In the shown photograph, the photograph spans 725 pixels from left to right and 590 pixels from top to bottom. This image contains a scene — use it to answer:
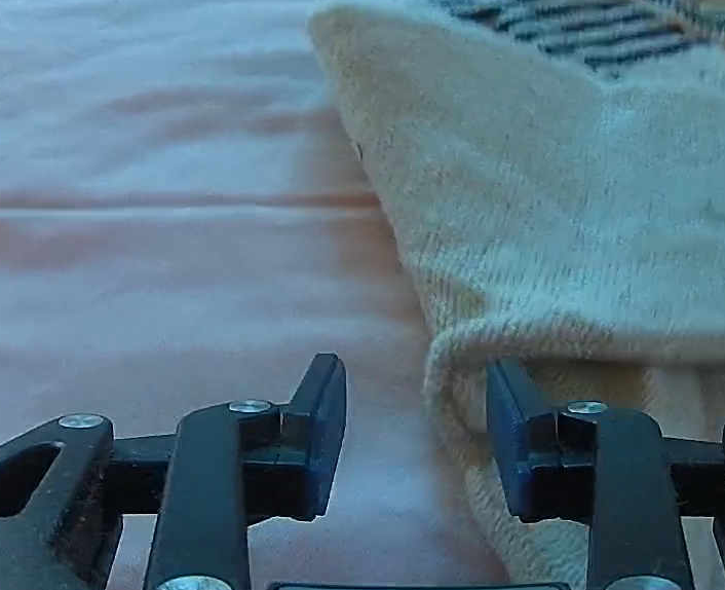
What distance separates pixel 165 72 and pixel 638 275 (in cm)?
20.6

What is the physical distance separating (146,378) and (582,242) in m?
0.13

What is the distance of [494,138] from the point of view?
25.0cm

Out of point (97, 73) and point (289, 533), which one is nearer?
point (289, 533)

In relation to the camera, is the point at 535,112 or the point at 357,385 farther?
the point at 535,112

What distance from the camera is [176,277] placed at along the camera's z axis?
21.5cm

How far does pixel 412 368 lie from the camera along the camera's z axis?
193 millimetres

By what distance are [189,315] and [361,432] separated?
5.9 cm

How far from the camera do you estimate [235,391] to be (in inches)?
7.34

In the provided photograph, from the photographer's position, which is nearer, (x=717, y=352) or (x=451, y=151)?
(x=717, y=352)

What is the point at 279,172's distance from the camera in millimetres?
251

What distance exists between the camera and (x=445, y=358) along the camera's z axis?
0.604 feet

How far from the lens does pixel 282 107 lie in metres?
0.28

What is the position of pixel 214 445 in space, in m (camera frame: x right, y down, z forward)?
(-0.019, 0.019, 0.096)

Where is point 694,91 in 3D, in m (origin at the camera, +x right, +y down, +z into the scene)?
(0.140, -0.083, 0.294)

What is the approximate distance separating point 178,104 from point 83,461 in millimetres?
219

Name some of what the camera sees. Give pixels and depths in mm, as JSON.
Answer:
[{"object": "small cream knit sweater", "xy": [677, 178], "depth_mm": 242}]

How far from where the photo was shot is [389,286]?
0.21 m
